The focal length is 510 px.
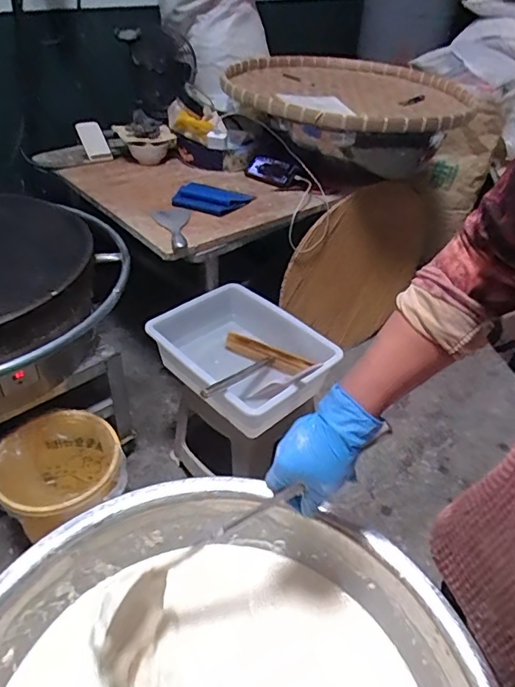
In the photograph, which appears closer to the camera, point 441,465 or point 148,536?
point 148,536

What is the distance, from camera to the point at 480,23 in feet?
6.275

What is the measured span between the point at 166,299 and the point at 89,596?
115.1 centimetres

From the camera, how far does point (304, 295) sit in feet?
4.830

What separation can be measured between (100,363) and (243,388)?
328 millimetres

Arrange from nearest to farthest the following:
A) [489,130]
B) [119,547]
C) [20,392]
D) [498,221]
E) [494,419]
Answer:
[498,221] → [119,547] → [20,392] → [494,419] → [489,130]

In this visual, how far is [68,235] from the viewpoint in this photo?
4.216 ft

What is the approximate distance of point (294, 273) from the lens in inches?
54.92

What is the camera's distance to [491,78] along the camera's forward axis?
5.880ft

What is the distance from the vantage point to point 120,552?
656mm

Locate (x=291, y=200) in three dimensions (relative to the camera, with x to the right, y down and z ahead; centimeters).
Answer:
(8.8, -36.8, 130.8)

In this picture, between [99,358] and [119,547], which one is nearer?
[119,547]

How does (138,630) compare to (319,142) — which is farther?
(319,142)

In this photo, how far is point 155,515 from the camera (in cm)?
65.8

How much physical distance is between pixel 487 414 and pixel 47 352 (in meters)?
1.203

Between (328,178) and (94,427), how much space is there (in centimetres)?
87.7

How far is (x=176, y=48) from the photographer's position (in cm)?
148.3

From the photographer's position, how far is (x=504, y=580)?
618 mm

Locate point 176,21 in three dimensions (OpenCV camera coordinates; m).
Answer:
(-0.228, -0.911, 1.435)

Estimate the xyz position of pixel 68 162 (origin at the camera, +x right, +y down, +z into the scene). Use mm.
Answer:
(-565, -543, 1523)

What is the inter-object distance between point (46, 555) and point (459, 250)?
54.2 centimetres

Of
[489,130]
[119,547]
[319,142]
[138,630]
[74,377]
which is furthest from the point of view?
[489,130]

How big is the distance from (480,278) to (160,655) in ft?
1.749
